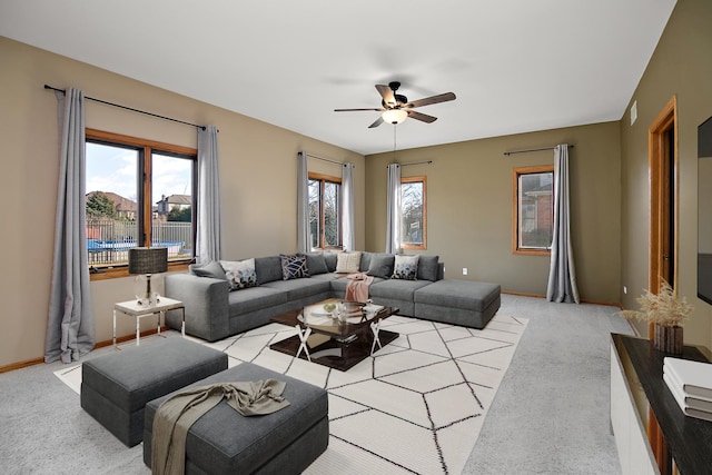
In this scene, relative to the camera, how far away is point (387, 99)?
11.9 ft

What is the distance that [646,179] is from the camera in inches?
145

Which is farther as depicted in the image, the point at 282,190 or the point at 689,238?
the point at 282,190

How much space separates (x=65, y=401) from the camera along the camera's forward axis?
2506 millimetres

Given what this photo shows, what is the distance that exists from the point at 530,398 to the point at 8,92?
16.6 ft

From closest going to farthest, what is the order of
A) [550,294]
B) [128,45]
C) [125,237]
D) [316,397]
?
[316,397] → [128,45] → [125,237] → [550,294]

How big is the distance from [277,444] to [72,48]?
392 centimetres

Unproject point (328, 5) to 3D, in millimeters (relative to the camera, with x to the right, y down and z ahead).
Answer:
(-206, -1756, 2582)

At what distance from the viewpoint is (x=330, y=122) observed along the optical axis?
18.1 feet

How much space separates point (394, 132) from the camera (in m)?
6.11

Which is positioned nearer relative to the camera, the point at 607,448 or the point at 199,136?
the point at 607,448

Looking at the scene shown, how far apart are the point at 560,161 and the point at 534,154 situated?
0.50m

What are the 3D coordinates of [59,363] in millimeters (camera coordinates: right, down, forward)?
(-2789, 1182, 3215)

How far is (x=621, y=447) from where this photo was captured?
1.66m

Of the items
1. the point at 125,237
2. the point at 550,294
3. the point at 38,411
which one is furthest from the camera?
the point at 550,294

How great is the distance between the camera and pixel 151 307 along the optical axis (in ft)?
11.3

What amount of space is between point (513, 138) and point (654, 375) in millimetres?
5483

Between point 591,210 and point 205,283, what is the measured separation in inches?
231

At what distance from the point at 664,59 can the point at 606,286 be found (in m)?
3.75

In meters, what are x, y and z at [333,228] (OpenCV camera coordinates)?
(-0.49, -0.19, 7.30)

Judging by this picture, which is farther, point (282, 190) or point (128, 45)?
point (282, 190)

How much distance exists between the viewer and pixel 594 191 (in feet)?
18.2

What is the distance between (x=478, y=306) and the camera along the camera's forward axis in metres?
4.14
